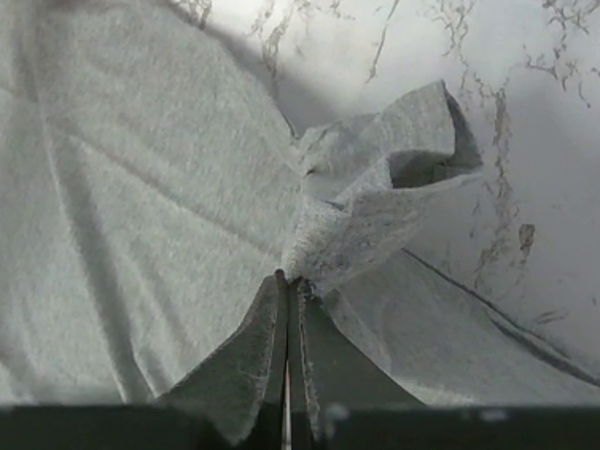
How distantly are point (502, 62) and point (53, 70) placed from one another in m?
0.363

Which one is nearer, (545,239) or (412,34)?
(545,239)

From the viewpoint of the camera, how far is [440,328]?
1.009ft

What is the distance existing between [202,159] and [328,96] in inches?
4.02

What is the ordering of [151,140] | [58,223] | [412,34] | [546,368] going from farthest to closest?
[58,223] → [151,140] → [412,34] → [546,368]

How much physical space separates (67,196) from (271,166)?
0.199 metres

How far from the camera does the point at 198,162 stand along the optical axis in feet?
1.365

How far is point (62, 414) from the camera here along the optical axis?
3.5 centimetres

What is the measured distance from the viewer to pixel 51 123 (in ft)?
1.651

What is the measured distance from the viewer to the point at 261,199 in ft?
1.272

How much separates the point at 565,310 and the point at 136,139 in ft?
1.008

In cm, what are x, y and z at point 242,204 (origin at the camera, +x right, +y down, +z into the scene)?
(-3.6, -1.3, 39.6)

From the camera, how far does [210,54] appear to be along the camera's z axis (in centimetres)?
41.0

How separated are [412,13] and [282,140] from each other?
0.106 metres

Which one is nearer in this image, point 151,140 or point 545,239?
point 545,239

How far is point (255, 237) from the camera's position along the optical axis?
0.391 meters

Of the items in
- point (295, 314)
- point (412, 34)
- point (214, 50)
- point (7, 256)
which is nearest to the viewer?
point (295, 314)

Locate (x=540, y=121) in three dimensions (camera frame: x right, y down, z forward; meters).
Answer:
(0.115, -0.050, 0.296)

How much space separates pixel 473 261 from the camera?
0.316 metres

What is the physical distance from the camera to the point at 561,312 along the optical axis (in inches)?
11.55

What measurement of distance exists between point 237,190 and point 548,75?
0.196 meters

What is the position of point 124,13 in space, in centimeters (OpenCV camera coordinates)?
(-13.0, -15.7, 45.5)

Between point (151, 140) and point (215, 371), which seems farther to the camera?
point (151, 140)
